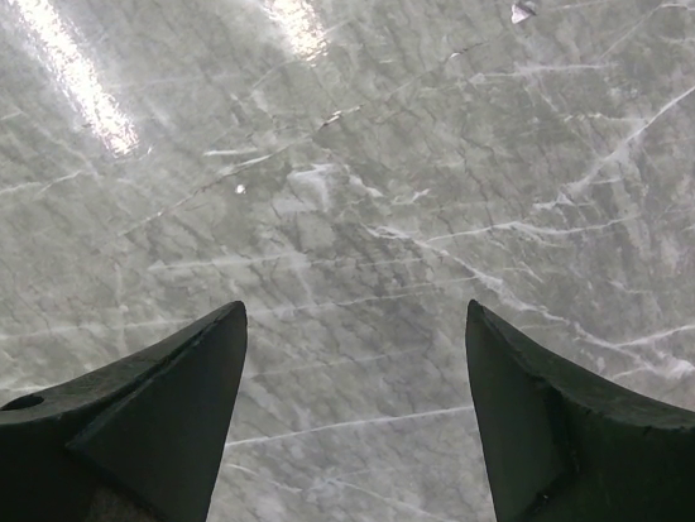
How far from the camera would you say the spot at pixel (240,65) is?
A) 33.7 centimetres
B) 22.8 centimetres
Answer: B
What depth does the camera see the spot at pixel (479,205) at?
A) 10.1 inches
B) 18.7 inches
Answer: A
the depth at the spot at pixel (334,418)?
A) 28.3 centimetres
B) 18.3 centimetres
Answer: A
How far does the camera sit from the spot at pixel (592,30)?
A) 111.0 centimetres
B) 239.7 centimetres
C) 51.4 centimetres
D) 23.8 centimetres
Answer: D
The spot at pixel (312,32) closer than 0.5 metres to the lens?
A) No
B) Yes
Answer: B
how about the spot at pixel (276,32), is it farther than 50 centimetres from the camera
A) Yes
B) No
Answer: B
